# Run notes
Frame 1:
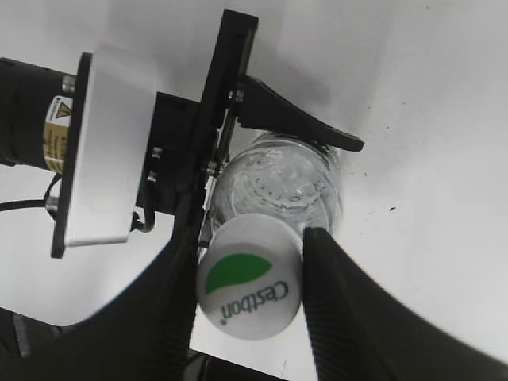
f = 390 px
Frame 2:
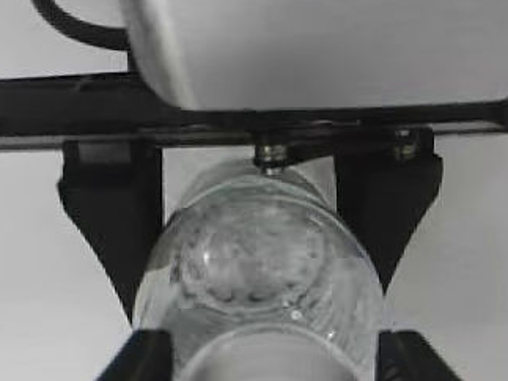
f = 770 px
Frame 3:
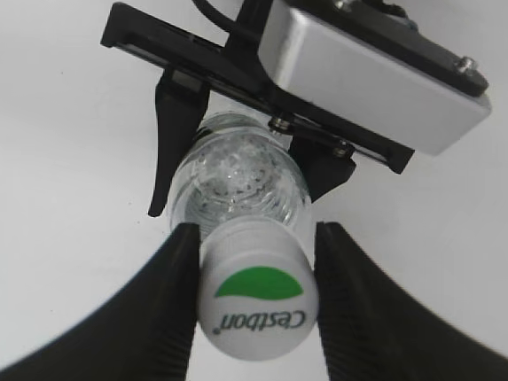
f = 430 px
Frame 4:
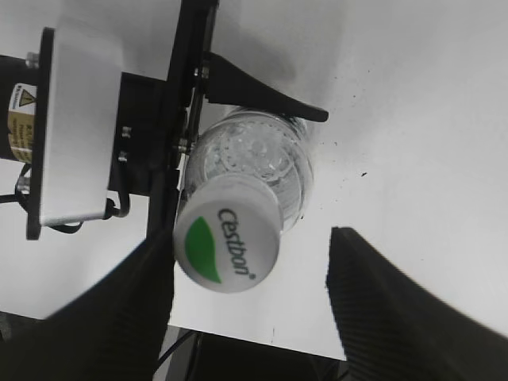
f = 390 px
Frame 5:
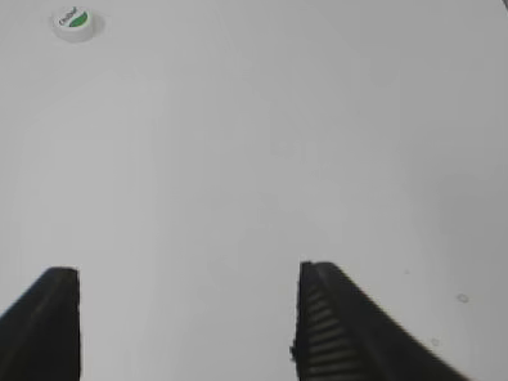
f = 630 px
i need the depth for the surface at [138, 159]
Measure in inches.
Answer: 16.8 inches.
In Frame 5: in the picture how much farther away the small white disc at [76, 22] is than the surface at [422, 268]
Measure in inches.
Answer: 3.1 inches.
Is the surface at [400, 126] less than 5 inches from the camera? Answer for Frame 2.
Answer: No.
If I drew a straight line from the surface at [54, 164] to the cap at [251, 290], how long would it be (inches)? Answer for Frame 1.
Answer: 5.9 inches.
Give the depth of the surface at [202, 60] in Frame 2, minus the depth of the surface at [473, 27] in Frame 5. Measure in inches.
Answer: -16.5 inches.
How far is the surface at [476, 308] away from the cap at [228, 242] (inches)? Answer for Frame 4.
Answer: 10.2 inches.
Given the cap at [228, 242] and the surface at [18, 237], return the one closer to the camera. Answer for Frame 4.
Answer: The cap at [228, 242].
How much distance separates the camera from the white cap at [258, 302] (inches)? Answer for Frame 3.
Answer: 4.1 inches.
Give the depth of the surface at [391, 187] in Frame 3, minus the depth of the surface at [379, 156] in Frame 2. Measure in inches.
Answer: 3.5 inches.
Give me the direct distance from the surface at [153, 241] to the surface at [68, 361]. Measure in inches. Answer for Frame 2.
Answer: 4.0 inches.
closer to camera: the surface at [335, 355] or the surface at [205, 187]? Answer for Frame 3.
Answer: The surface at [335, 355].
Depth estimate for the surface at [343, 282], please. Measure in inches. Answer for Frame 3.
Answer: 3.6 inches.
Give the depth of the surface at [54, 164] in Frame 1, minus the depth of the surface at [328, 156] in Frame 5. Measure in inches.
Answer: -9.6 inches.
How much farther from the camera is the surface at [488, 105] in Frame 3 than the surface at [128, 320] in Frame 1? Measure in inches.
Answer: 2.3 inches.
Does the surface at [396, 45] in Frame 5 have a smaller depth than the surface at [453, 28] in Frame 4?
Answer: No.
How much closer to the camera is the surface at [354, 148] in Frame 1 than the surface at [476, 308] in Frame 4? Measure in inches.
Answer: 3.0 inches.
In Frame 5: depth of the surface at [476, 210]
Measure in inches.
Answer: 17.2 inches.
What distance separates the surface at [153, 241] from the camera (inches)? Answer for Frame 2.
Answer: 8.2 inches.
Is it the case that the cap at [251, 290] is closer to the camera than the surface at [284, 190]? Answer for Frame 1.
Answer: Yes.
